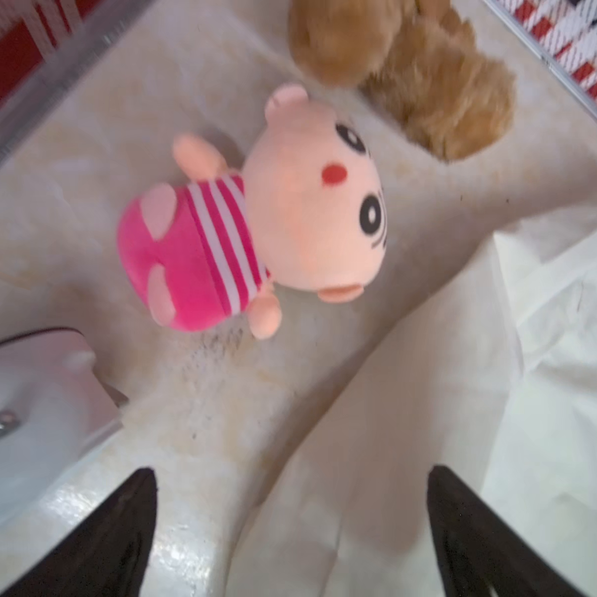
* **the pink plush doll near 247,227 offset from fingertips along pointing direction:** 13 centimetres
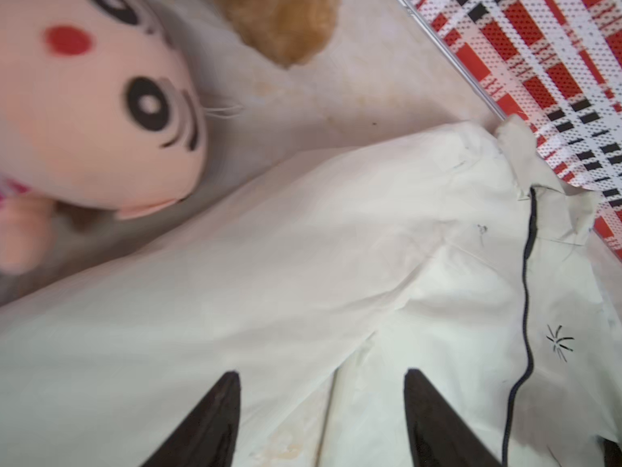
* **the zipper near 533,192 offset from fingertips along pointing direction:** 32 centimetres
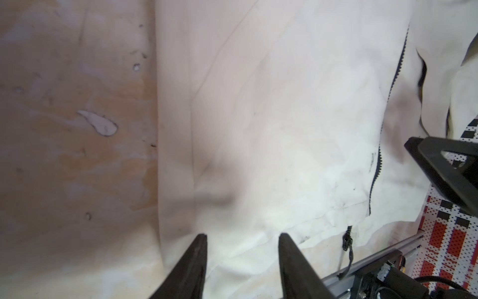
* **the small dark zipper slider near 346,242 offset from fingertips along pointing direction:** 9 centimetres
